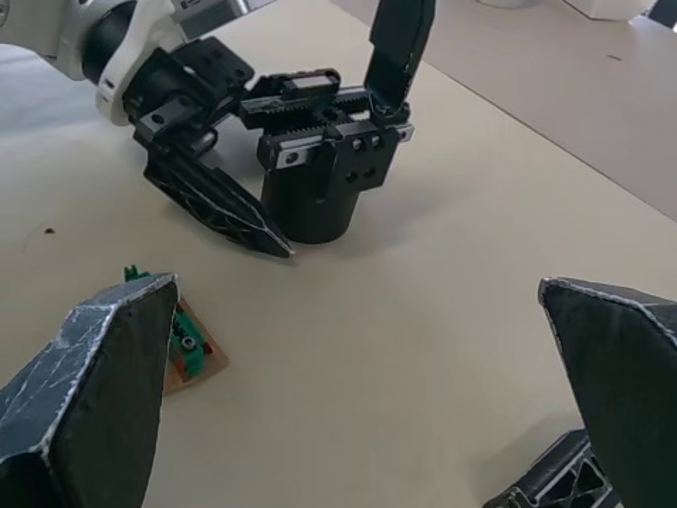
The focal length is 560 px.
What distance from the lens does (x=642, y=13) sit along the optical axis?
62.8 cm

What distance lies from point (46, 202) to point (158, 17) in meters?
0.101

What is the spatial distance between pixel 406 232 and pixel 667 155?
24.2 centimetres

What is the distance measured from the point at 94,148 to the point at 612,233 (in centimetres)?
29.4

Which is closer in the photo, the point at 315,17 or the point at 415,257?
the point at 415,257

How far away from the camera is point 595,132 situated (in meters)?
0.406

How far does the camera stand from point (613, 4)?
56.8 cm

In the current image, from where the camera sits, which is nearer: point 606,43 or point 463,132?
point 463,132

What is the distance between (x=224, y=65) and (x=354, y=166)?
3.06 inches

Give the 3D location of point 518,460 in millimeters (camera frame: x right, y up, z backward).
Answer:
(68, -78, -215)

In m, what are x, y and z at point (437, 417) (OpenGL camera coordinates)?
(0.039, -0.064, -0.220)

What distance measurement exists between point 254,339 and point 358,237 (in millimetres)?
81

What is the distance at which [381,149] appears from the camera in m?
0.236

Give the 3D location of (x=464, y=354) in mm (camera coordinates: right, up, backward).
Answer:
(55, -43, -244)

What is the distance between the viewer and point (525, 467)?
0.700 ft

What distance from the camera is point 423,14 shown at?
0.687 feet

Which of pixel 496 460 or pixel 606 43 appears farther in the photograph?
pixel 606 43

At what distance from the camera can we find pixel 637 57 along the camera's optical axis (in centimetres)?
53.1

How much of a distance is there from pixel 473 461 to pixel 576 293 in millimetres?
138

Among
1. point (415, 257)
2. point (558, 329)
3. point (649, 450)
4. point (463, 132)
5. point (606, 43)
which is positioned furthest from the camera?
point (606, 43)

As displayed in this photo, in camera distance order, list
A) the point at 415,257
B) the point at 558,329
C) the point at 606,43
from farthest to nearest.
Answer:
the point at 606,43
the point at 415,257
the point at 558,329

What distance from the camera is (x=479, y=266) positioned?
283 millimetres

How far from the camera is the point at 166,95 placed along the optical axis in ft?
0.789
